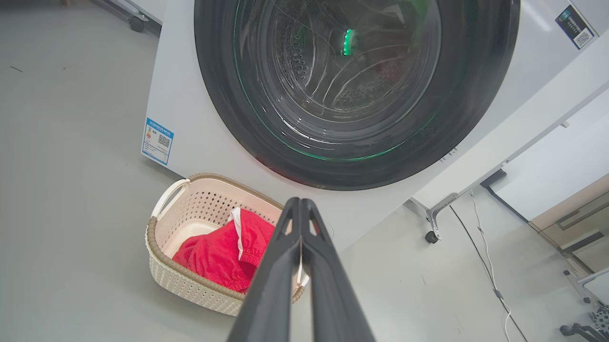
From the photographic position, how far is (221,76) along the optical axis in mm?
382

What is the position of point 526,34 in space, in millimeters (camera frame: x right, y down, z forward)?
(300, -201, 296)

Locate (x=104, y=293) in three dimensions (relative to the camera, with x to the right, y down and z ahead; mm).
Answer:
(-289, 160, 318)

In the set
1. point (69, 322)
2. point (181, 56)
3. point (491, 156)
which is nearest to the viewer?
point (69, 322)

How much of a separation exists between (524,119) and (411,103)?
811 millimetres

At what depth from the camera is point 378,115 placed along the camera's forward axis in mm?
389

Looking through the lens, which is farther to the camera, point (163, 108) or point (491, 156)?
point (491, 156)

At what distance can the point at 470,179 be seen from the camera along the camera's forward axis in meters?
1.015

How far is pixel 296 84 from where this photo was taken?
40.0 centimetres

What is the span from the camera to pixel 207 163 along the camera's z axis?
1.699 feet

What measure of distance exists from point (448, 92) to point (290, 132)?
0.251 metres

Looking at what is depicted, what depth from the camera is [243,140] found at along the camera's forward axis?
445 mm

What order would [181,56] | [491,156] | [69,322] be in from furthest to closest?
[491,156]
[181,56]
[69,322]

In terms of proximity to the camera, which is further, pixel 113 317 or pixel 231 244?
pixel 231 244

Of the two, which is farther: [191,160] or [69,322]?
[191,160]

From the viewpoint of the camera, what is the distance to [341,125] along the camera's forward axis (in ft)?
1.358

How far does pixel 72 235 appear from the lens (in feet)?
1.077

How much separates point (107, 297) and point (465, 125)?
58.3cm

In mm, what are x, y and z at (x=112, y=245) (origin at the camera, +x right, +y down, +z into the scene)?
(-307, 101, 356)

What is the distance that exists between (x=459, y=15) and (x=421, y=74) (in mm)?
82

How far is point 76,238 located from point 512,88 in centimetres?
69.1

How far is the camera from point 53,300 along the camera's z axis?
0.910ft

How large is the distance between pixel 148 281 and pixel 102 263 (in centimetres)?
7.1
